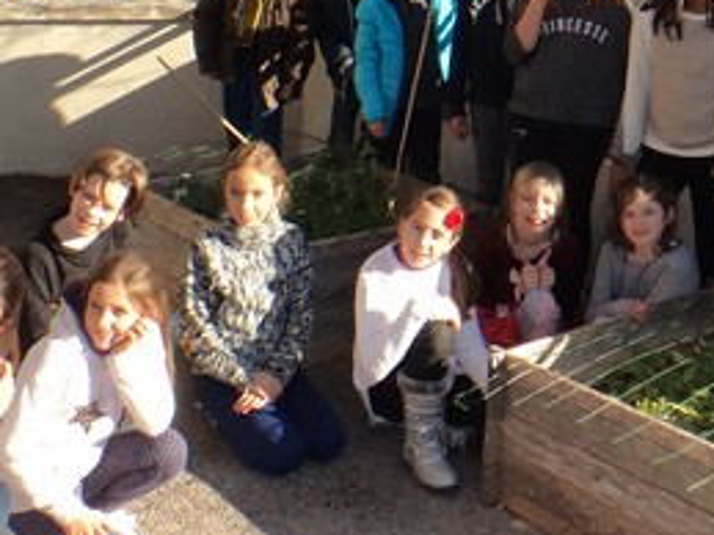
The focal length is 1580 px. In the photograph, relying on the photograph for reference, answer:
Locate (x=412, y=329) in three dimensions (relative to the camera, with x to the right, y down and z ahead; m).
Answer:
(0.18, 0.20, 5.07)

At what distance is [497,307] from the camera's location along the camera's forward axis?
5.59m

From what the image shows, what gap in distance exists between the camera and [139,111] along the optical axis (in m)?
8.97

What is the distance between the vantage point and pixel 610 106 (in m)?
5.70

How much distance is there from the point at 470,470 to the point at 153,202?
78.2 inches

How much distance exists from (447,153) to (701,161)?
2228mm

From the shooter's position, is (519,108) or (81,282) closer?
(81,282)

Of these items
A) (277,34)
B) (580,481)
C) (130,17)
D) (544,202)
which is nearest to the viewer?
(580,481)

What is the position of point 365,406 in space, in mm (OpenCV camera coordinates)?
(31, 488, 5587)

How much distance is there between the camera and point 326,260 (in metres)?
5.96

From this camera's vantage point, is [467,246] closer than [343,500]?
No

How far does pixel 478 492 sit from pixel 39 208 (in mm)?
4033

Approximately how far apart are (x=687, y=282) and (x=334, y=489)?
54.7 inches

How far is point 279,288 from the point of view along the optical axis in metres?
5.21

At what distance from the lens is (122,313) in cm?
443

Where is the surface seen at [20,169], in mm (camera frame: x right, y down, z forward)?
(-1887, -553, 8924)

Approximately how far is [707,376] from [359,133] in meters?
3.17

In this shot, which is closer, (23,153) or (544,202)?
(544,202)

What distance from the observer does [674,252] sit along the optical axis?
5341mm

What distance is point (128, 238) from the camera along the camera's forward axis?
558 centimetres

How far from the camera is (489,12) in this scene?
6.12 m

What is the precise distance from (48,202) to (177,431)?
11.5 ft

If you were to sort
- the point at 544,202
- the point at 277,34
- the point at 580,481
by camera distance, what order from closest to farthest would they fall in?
the point at 580,481 → the point at 544,202 → the point at 277,34
